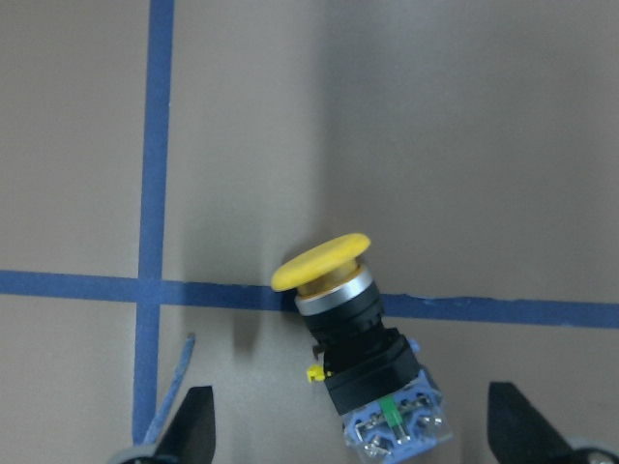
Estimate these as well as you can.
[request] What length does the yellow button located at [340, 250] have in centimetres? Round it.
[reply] 4 cm
